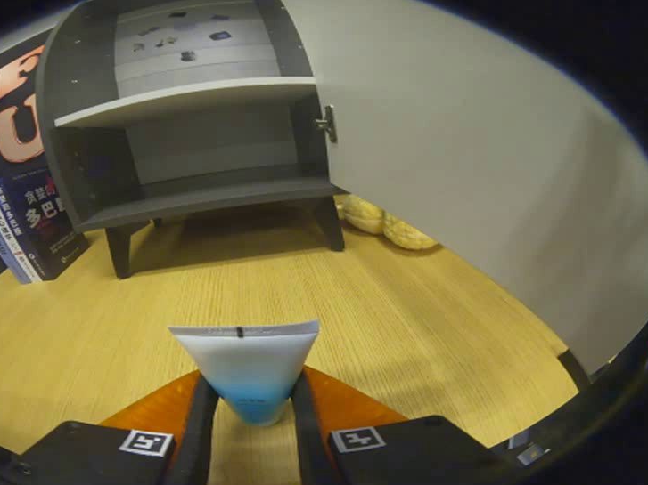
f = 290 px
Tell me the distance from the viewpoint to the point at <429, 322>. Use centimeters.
28.5 cm

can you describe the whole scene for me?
a small grey cabinet on legs stands on a light wood surface with its pale door swung open to the right. some books are off to the left, and a few yellowish lumpy things sit behind the door. up close, a gripper with black and orange fingers has a white and blue tube.

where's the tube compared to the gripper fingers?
between the two fingers

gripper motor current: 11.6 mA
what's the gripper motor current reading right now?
11.6 mA

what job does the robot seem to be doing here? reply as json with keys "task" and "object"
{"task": "putting the tube in the open cabinet", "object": "white and blue tube"}

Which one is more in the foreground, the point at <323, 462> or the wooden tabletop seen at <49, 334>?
The point at <323, 462>

